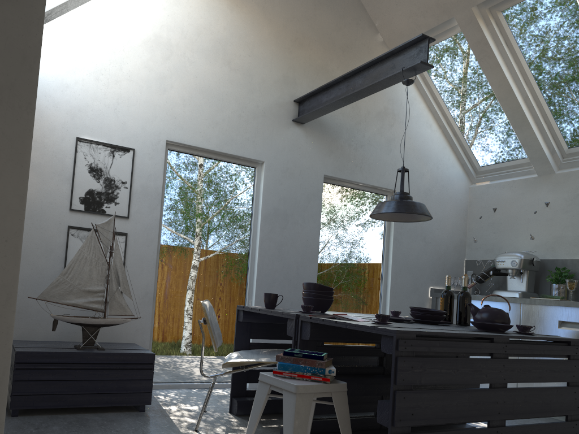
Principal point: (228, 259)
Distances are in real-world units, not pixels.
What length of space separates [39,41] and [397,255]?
14.2ft

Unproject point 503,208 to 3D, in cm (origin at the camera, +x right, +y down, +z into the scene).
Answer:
(308, -56, 553)

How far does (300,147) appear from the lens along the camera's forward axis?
4.85 metres

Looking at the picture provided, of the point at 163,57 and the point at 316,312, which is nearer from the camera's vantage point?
the point at 316,312

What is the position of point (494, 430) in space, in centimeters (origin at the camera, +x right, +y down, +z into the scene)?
(136, 88, 255)

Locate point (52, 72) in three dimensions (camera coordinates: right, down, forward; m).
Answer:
(-1.34, -1.44, 3.82)

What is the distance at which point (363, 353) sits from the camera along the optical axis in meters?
3.16

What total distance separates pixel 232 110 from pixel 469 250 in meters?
3.36

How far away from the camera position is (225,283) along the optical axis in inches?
180

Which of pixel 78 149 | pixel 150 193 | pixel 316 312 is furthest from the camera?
pixel 150 193

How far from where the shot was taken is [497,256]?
513 centimetres

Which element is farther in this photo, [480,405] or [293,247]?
[293,247]

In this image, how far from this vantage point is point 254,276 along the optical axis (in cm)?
465

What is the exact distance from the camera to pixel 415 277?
18.1ft

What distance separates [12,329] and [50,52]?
2643mm

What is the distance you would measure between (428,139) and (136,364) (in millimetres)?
4245

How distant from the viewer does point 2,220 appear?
201cm

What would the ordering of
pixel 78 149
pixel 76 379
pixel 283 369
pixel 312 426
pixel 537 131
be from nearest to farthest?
pixel 283 369, pixel 312 426, pixel 76 379, pixel 78 149, pixel 537 131

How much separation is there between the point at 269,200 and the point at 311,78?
1.34 metres

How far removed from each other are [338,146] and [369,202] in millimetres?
723

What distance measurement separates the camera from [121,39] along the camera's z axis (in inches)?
160

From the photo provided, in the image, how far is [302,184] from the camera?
15.9 ft
